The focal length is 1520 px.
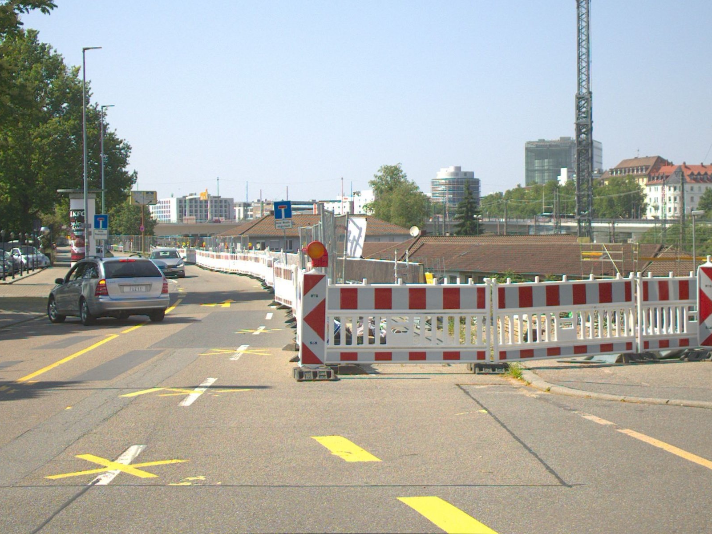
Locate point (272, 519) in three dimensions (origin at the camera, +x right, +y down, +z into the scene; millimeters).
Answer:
(-459, 1377, 8365)

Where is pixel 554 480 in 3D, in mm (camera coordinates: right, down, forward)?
(1273, 1361, 9779)

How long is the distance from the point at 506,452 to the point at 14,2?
37859mm

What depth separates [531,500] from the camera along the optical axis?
9.00 metres

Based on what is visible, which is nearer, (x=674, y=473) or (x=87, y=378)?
(x=674, y=473)

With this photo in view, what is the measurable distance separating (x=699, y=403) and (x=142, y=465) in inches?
224

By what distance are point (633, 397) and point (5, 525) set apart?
25.7 ft

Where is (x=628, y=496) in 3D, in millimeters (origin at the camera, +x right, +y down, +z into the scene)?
(1622, 1358, 9097)

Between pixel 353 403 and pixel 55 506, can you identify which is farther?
pixel 353 403

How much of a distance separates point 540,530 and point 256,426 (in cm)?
502

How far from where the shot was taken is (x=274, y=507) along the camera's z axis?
8.77 meters

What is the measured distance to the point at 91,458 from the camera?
10798 mm

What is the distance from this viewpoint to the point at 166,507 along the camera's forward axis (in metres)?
8.76

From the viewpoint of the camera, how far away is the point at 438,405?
14.4m

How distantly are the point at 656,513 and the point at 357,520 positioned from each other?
168cm

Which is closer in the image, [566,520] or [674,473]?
[566,520]

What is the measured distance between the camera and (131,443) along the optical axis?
455 inches

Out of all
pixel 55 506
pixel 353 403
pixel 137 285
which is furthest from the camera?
pixel 137 285

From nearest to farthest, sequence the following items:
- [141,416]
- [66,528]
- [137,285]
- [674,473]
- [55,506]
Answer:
1. [66,528]
2. [55,506]
3. [674,473]
4. [141,416]
5. [137,285]

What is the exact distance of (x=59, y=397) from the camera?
15.4 meters

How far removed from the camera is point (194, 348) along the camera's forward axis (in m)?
22.4

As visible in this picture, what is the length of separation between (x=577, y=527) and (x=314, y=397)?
23.9ft

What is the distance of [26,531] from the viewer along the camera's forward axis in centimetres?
809
